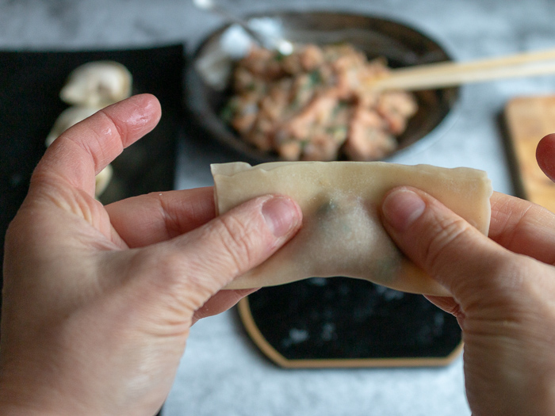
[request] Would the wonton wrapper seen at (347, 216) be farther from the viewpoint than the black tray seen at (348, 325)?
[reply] no
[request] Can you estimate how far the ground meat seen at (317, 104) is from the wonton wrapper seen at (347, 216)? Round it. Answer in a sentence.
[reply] The distance of the wonton wrapper seen at (347, 216) from the ground meat seen at (317, 104) is about 0.15 m.
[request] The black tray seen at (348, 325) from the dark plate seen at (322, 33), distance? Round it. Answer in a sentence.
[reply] The dark plate seen at (322, 33) lies at a distance from the black tray seen at (348, 325) of about 0.21 m.
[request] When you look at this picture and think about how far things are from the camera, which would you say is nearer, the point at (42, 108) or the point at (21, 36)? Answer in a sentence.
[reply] Depth-wise, of the point at (42, 108) and the point at (21, 36), the nearer is the point at (42, 108).
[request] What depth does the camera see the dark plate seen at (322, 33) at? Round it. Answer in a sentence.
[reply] The distance between the lens and the dark plate seen at (322, 33) is 0.42 m.
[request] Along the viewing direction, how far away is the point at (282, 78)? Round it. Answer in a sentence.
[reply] The distance from the camera to the point at (282, 78) is 0.40 m.
